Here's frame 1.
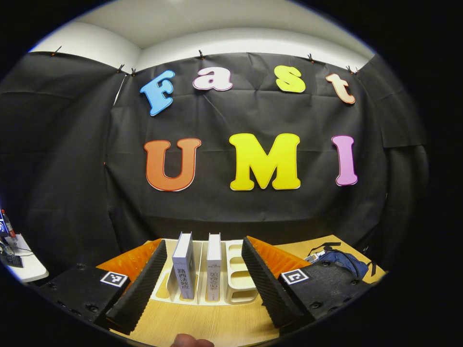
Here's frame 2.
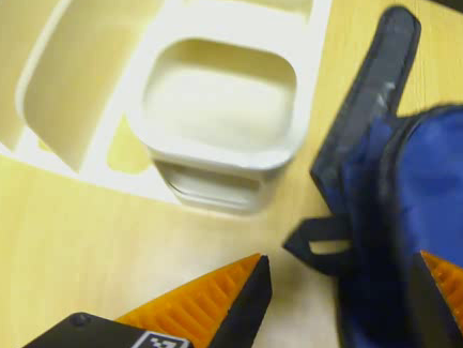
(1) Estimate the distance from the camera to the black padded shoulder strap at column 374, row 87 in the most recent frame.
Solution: Around 354 millimetres.
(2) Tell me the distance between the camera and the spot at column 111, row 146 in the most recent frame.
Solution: Around 322 millimetres.
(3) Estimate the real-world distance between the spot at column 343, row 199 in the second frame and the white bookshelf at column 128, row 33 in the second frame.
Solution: Around 283 millimetres.
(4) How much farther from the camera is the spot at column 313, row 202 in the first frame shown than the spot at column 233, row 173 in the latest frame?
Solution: 510 millimetres.
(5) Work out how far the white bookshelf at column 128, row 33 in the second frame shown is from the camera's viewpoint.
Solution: Around 321 millimetres.
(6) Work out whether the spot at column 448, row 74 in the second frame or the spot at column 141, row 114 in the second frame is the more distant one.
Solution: The spot at column 448, row 74 in the second frame.
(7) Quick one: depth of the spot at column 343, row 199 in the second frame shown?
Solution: Around 293 millimetres.
